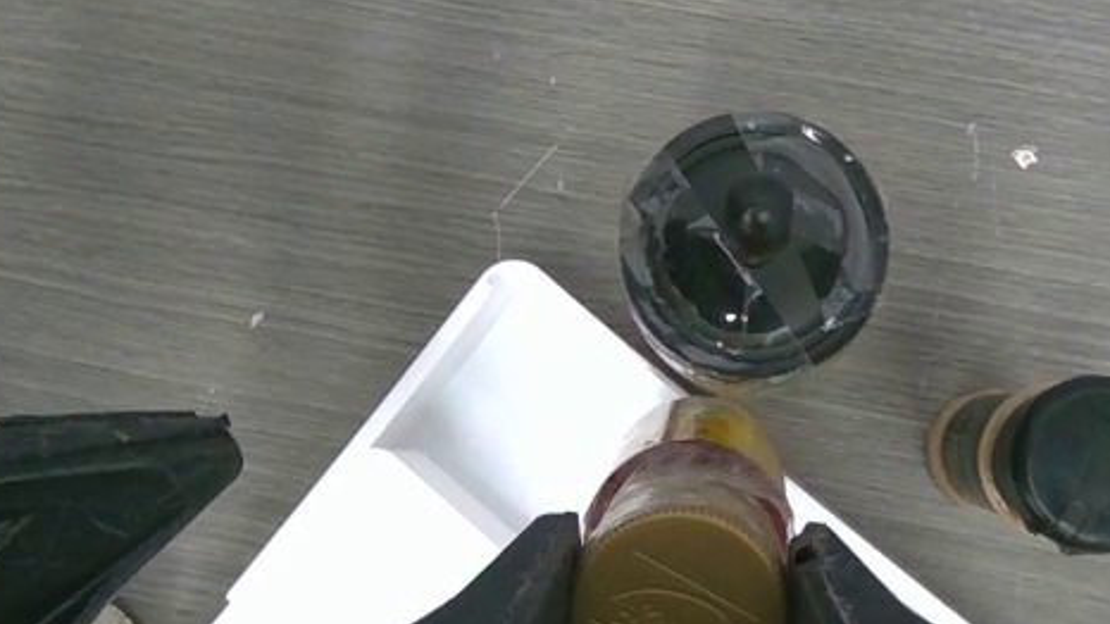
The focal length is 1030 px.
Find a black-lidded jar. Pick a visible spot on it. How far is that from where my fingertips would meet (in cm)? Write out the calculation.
Where the fingertips would meet: pixel (676, 538), depth ≈ 14.9 cm
Black-lidded jar: pixel (756, 239), depth ≈ 23.1 cm
Forward = object depth - fingertip depth = 23.1 - 14.9 = 8.2 cm
Right of the fingertips ≈ 1.6 cm
Down from the fingertips ≈ -5.7 cm
Total distance = √(forward² + right² + down²) = √(8.2² + 1.6² + (-5.7)²) = 10.1 cm
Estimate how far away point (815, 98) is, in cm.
34.2
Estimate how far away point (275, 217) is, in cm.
34.7
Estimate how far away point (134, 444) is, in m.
0.15
